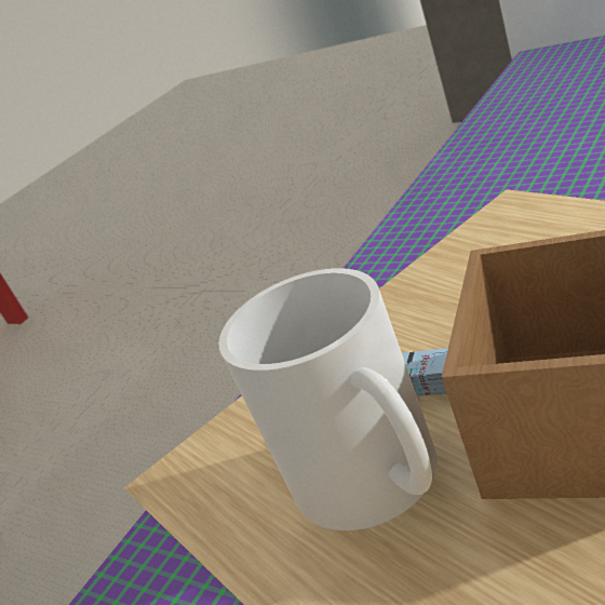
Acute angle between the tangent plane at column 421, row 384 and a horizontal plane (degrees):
90°
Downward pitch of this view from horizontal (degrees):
28°
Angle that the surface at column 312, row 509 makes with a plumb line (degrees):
0°
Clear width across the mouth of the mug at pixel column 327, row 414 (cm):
7.7 cm
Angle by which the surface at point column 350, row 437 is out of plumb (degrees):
0°
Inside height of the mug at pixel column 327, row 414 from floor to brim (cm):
10.8 cm
